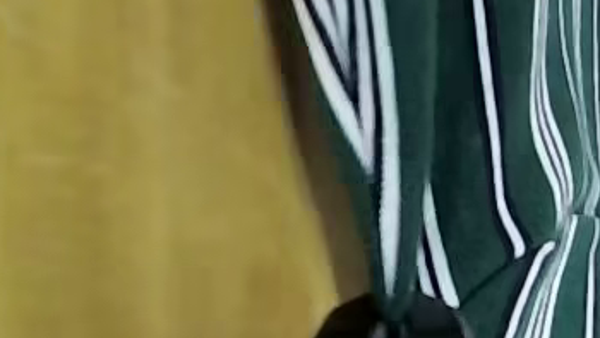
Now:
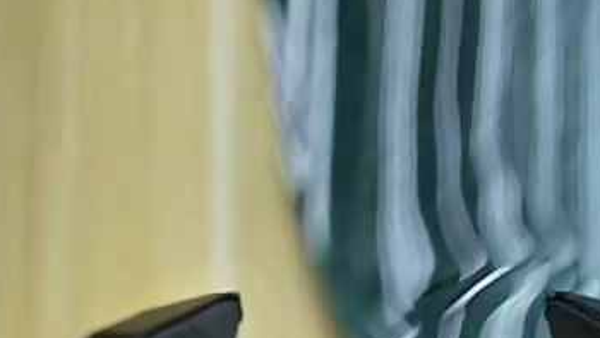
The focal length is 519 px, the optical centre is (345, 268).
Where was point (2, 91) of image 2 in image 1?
out of view
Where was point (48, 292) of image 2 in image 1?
out of view
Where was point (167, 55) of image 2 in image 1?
out of view
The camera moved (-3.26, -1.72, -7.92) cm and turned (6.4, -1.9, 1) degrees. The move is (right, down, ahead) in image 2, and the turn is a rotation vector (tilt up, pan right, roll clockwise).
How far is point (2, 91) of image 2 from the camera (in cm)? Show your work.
Match in image 1: out of view, so can't triangulate
Depth ~ 11.4 cm
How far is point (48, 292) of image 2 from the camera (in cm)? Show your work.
Match in image 1: out of view, so can't triangulate
Depth ~ 11.8 cm
